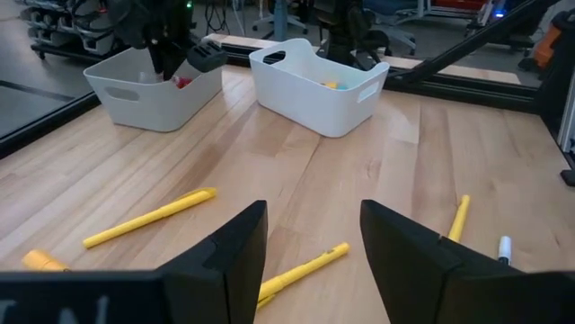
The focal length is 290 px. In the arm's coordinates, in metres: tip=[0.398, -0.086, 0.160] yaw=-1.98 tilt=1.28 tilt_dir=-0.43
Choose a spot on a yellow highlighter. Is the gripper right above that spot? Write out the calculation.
Yellow highlighter: at (276, 283)
Where the gripper would land: below the image
Error right in the image ≈ -0.013 m
Error up in the image ≈ 0.063 m
Image right, in the arm's axes = (cos(yaw), sin(yaw)) = (cos(-1.98), sin(-1.98)) = (-0.398, -0.917)
Image up, in the arm's axes = (-sin(yaw), cos(yaw)) = (0.917, -0.398)
Move = error right · image right + error up · image up = -0.013 · (-0.398, -0.917) + 0.063 · (0.917, -0.398) = (0.063, -0.013) m
Target = tip + move = (0.398, -0.086) + (0.063, -0.013) = (0.461, -0.099) m
Length of the move = √(0.063² + (-0.013)²) = 0.064 m
Lined up (within 0.02 m)? 0.064 ≥ 0.02, so no
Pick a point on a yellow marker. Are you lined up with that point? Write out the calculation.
Yellow marker: at (200, 194)
Where the gripper would land: below the image
Error right in the image ≈ -0.103 m
Error up in the image ≈ 0.167 m
Image right, in the arm's axes = (cos(yaw), sin(yaw)) = (cos(-1.98), sin(-1.98)) = (-0.398, -0.917)
Image up, in the arm's axes = (-sin(yaw), cos(yaw)) = (0.917, -0.398)
Move = error right · image right + error up · image up = -0.103 · (-0.398, -0.917) + 0.167 · (0.917, -0.398) = (0.194, 0.028) m
Target = tip + move = (0.398, -0.086) + (0.194, 0.028) = (0.592, -0.058) m
Length of the move = √(0.194² + 0.028²) = 0.196 m
Lined up (within 0.02 m)? 0.196 ≥ 0.02, so no
